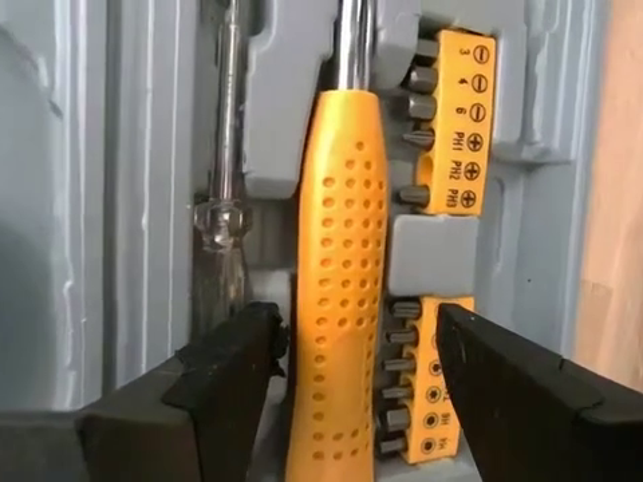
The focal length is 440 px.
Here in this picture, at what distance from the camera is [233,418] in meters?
0.071

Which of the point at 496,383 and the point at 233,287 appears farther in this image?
the point at 233,287

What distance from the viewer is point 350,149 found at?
9.6cm

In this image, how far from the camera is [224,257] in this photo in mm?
98

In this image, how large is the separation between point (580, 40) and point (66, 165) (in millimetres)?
135

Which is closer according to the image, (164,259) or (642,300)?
(164,259)

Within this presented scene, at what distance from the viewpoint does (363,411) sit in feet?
0.346

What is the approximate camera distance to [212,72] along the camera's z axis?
93 mm

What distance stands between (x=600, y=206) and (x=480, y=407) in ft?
0.304

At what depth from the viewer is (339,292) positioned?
0.100 m

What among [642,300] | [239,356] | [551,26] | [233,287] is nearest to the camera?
[239,356]

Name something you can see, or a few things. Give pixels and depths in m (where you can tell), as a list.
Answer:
- clear-handled small driver [223,221]
- orange screwdriver handle [340,269]: 0.099 m

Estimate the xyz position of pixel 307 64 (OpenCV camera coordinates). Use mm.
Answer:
(-3, -38, 95)

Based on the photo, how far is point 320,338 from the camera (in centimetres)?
10.2

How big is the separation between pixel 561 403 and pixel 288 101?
0.075m

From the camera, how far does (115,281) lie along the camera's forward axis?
92 millimetres

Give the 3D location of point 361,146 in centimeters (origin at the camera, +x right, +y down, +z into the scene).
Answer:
(0.9, -2.1, 9.8)

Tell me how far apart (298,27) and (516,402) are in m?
0.084
